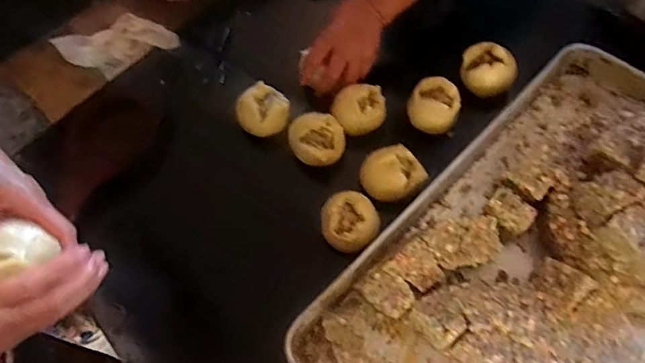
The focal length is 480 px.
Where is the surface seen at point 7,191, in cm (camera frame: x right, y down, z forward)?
(-26.2, 0.9, 39.5)

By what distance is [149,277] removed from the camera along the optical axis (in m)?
0.80

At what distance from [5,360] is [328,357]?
0.45 m

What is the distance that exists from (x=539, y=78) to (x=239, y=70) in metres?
0.48

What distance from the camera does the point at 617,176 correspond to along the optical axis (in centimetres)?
54.5

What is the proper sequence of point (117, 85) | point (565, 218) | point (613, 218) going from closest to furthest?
point (613, 218) → point (565, 218) → point (117, 85)

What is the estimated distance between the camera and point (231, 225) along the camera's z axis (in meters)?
0.87

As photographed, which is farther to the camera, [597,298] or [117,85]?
[117,85]

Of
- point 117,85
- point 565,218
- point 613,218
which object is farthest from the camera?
point 117,85

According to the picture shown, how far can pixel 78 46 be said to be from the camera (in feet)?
2.65

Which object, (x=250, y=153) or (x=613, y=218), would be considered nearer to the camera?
(x=613, y=218)

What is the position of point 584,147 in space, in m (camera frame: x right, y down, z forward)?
(0.334, -0.043, 0.606)

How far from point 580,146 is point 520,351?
0.27 meters

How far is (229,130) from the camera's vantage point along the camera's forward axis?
0.82m

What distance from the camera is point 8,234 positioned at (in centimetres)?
37.6

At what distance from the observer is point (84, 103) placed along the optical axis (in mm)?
767

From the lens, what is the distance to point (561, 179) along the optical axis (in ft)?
1.96

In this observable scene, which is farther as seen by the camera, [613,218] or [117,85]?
[117,85]

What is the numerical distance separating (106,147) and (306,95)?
32.0 cm

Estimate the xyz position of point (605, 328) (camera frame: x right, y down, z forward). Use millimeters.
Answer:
(312, 162, 524)

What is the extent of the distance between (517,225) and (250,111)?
393 mm

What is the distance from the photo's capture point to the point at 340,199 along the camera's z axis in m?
0.61

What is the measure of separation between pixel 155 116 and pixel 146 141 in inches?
1.62
